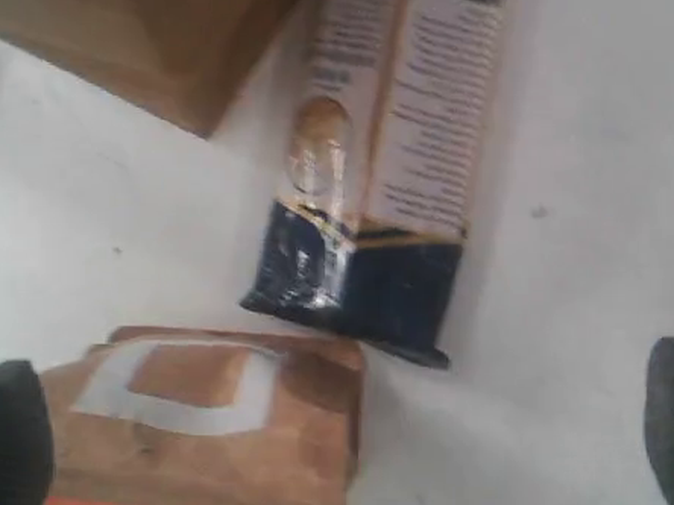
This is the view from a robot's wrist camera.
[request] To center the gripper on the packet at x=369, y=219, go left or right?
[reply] right
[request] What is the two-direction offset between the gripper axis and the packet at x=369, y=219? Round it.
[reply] 2 cm to the right, 5 cm down
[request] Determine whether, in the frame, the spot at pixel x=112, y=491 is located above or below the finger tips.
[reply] below
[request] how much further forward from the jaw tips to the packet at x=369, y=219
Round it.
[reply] ~21 cm
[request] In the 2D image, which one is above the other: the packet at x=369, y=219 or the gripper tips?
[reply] the packet at x=369, y=219
